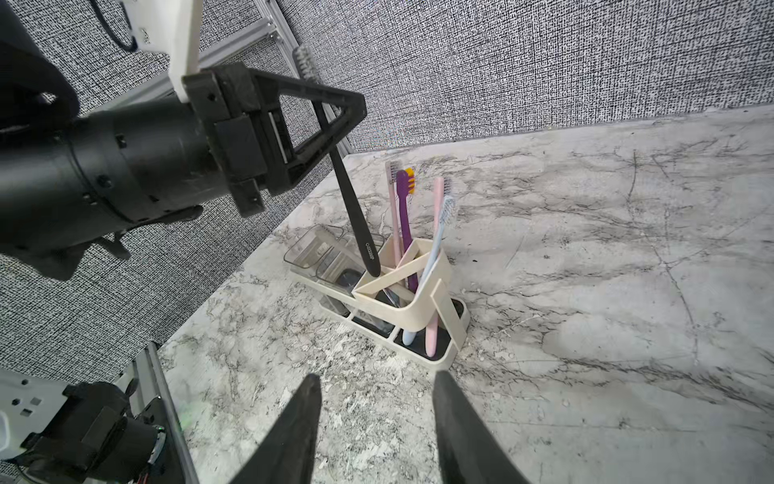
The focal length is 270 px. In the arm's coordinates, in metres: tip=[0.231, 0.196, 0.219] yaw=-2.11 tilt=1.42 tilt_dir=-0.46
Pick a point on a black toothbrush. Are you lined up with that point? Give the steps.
Black toothbrush: pixel (353, 209)
Where the gripper would land if lowered straight down: below the picture
Offset right in the picture ~ -0.026 m
Offset up in the picture ~ 0.141 m
Picture right, in the arm's axes = (cos(yaw), sin(yaw)) = (cos(-2.11), sin(-2.11)) = (-0.513, -0.858)
Picture up, in the arm's axes = (-sin(yaw), cos(yaw)) = (0.858, -0.513)
Move = offset right * picture right + offset up * picture up = -0.026 * (-0.513, -0.858) + 0.141 * (0.858, -0.513) = (0.134, -0.050) m
Target = tip + move = (0.231, 0.196) + (0.134, -0.050) = (0.365, 0.146) m
Length of the move = sqrt(0.134**2 + (-0.050)**2) = 0.143 m
Lined up (within 0.02 m)? 0.143 >= 0.02, so no
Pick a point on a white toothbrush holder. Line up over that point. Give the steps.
White toothbrush holder: pixel (443, 311)
Where the gripper would land if lowered straight down: below the picture
Offset right in the picture ~ 0.006 m
Offset up in the picture ~ 0.127 m
Picture right, in the arm's axes = (cos(yaw), sin(yaw)) = (cos(-2.11), sin(-2.11)) = (-0.513, -0.858)
Picture up, in the arm's axes = (-sin(yaw), cos(yaw)) = (0.858, -0.513)
Move = offset right * picture right + offset up * picture up = 0.006 * (-0.513, -0.858) + 0.127 * (0.858, -0.513) = (0.106, -0.070) m
Target = tip + move = (0.231, 0.196) + (0.106, -0.070) = (0.337, 0.126) m
Length of the move = sqrt(0.106**2 + (-0.070)**2) = 0.127 m
Lined up already (within 0.02 m)? 0.127 >= 0.02, so no
